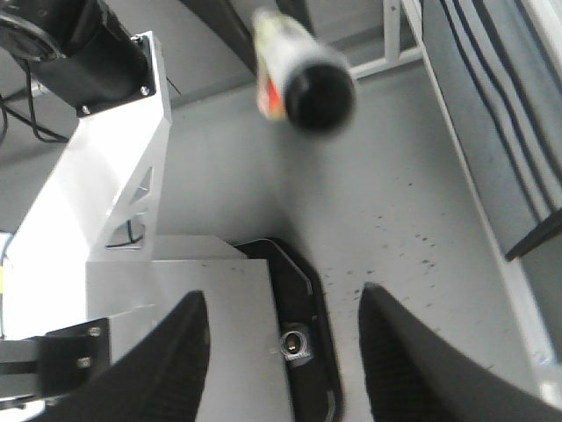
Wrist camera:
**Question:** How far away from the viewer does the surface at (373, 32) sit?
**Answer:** 112.4 centimetres

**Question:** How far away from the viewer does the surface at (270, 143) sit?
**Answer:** 121.6 centimetres

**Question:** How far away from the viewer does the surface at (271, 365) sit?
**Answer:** 81.5 centimetres

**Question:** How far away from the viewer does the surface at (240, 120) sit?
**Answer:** 126.6 centimetres

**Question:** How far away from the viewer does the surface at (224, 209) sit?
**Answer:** 119.1 centimetres

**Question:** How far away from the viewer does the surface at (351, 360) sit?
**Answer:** 100.2 centimetres

